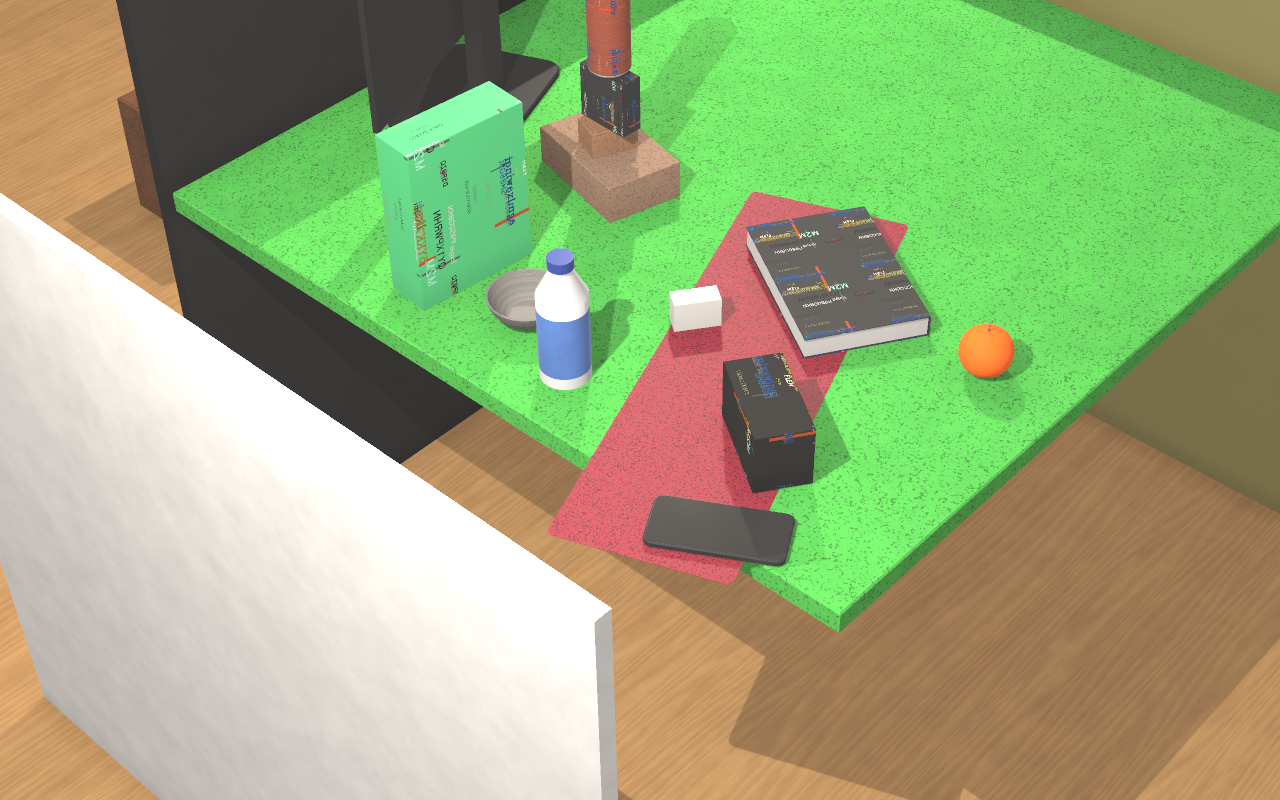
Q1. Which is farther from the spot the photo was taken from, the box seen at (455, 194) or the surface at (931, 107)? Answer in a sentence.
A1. The farther one is the surface at (931, 107).

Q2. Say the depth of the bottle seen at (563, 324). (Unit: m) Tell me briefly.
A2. Maybe 2.2 metres.

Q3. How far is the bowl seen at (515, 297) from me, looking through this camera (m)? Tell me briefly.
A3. Roughly 2.3 metres from the viewpoint.

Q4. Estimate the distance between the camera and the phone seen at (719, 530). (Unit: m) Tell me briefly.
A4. Estimated at 2.0 metres.

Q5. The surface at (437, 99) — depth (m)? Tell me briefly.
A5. Estimated at 2.6 metres.

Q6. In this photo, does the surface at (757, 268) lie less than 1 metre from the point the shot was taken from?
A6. No

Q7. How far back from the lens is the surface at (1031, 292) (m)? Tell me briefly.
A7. 2.3 metres from the camera.

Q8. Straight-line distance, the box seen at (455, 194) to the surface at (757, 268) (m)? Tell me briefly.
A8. Approximately 0.4 metres.

